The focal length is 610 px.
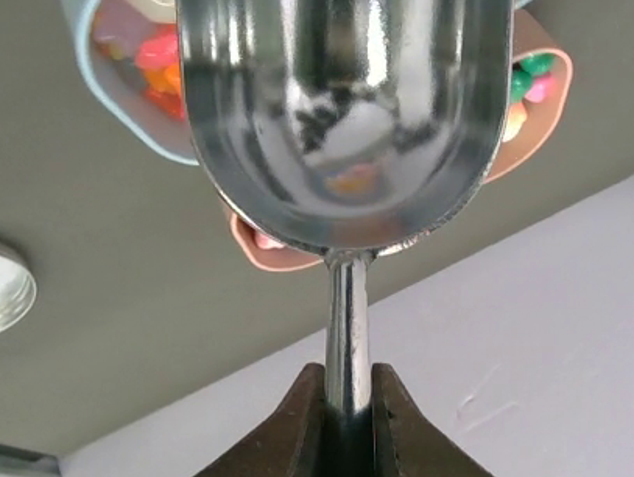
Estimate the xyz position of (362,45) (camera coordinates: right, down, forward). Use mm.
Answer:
(8, -35, 113)

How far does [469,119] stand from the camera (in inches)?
4.54

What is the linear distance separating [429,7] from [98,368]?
1.337 ft

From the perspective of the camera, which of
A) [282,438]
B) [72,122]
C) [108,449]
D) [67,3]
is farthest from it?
[108,449]

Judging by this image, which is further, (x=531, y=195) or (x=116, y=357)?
(x=531, y=195)

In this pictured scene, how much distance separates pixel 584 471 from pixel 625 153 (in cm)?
29.1

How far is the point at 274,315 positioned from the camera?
19.77 inches

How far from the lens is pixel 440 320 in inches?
23.97

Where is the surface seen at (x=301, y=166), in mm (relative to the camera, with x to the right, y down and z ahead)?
(-3, -13, 115)

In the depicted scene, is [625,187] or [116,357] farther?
[625,187]

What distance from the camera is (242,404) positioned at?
0.603 m

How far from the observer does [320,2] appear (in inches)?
4.40

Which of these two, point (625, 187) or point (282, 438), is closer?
point (282, 438)

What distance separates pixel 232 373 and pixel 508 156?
0.332m

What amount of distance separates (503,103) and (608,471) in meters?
0.525

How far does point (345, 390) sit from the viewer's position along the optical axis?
0.105 metres

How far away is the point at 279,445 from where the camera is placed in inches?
3.56

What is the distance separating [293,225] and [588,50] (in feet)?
1.103

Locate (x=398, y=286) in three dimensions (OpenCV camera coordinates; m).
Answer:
(0.075, 0.044, 0.560)

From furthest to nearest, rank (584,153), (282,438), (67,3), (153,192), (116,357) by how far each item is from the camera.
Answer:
(584,153) > (116,357) > (153,192) > (67,3) > (282,438)

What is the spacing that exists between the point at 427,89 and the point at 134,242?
26.5cm

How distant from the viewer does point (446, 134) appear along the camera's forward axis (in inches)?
4.57

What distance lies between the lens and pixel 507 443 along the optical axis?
21.56 inches
